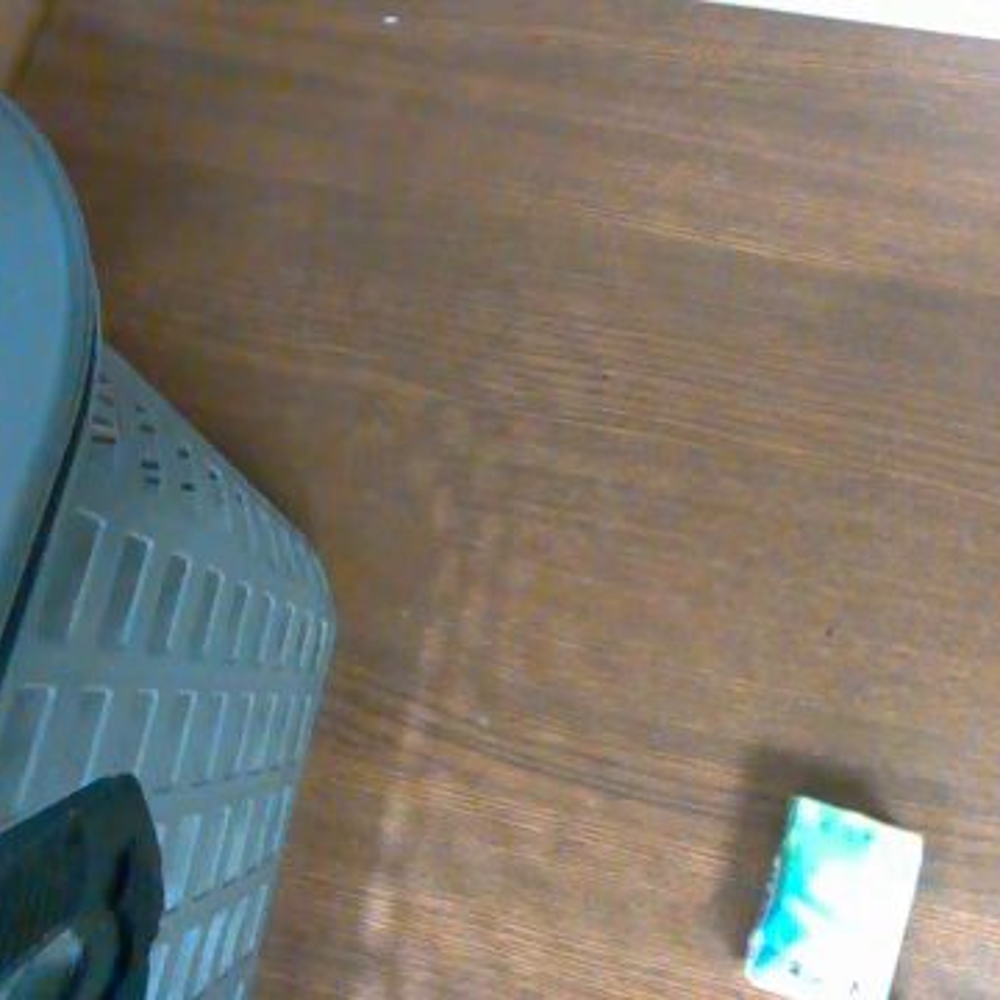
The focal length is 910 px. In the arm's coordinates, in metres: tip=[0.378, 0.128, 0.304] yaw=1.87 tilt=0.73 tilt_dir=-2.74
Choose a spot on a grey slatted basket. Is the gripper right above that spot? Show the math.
Grey slatted basket: at (26, 598)
Spot straight below the gripper: (663, 771)
Gap right in the image: about -0.103 m
Gap up in the image: about 0.031 m
Image right, in the arm's axes = (cos(yaw), sin(yaw)) = (cos(1.87), sin(1.87)) = (-0.295, 0.956)
Image up, in the arm's axes = (-sin(yaw), cos(yaw)) = (-0.956, -0.295)
Move = gap right * image right + gap up * image up = -0.103 * (-0.295, 0.956) + 0.031 * (-0.956, -0.295) = (0.001, -0.108) m
Goal = tip + move = (0.378, 0.128) + (0.001, -0.108) = (0.379, 0.020) m
Distance to move = sqrt(0.001^2 + (-0.108)^2) = 0.108 m
Lined up (within 0.02 m)? 0.108 >= 0.02, so no
